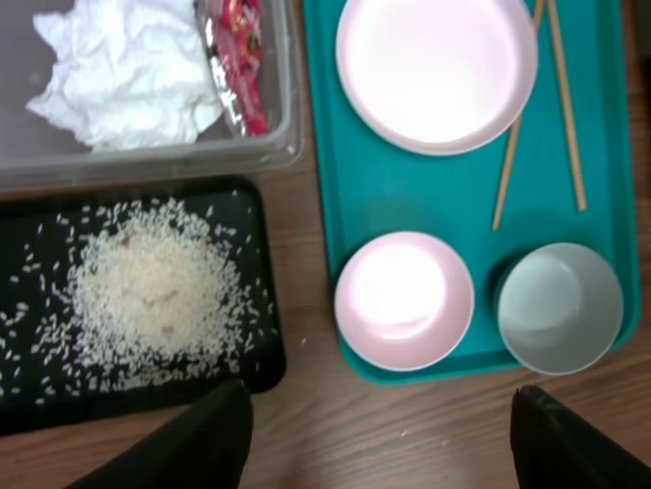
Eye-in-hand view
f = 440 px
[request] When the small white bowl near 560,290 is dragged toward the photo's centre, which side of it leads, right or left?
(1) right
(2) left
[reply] 2
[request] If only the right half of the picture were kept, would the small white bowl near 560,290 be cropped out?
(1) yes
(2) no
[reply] 2
